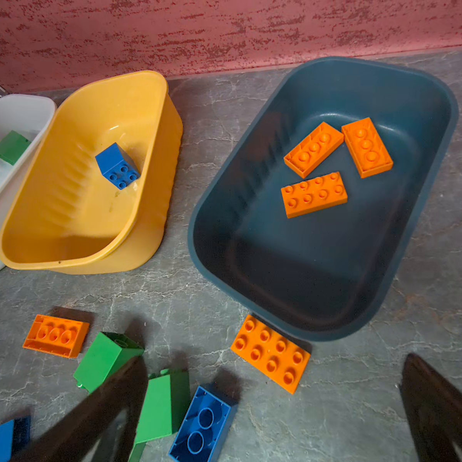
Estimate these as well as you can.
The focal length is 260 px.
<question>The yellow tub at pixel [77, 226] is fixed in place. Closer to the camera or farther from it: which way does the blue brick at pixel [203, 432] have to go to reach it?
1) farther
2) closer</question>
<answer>1</answer>
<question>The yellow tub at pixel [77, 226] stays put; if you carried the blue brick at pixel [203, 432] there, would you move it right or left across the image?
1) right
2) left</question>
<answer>2</answer>
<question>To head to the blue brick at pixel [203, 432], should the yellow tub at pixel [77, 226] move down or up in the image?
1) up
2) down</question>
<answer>2</answer>
